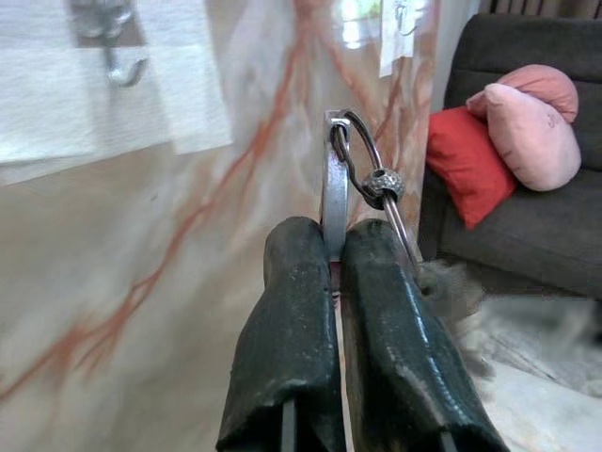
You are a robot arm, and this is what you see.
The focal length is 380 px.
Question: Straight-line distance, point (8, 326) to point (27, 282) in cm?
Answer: Around 1.4 cm.

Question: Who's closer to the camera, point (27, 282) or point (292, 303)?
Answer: Point (292, 303) is closer.

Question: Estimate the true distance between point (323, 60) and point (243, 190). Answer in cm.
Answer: Approximately 10.5 cm.

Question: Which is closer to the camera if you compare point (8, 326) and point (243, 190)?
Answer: Closer: point (8, 326)

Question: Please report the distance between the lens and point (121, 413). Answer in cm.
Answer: I'd say 15.8 cm.

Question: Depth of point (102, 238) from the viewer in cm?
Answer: Somewhere near 13.4 cm.

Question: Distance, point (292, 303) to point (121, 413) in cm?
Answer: About 13.6 cm, straight-line.

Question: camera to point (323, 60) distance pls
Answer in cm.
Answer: Approximately 23.8 cm.

